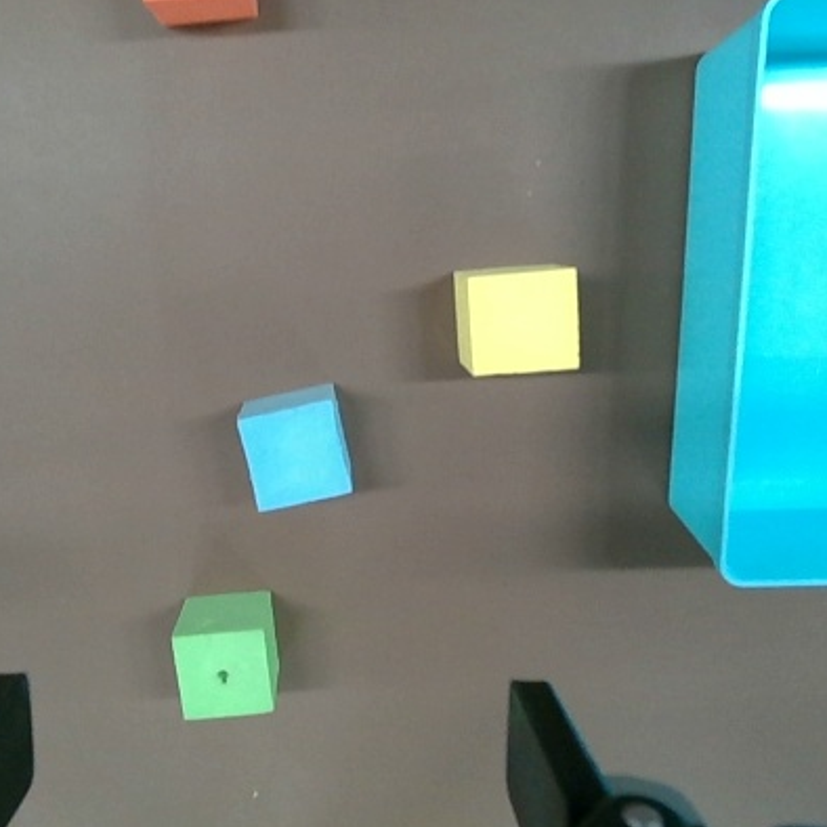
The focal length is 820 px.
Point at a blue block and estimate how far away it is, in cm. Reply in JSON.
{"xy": [294, 446], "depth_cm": 49.7}
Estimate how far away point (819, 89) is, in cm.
50.4
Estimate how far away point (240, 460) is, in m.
0.558
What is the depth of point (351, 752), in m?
0.603
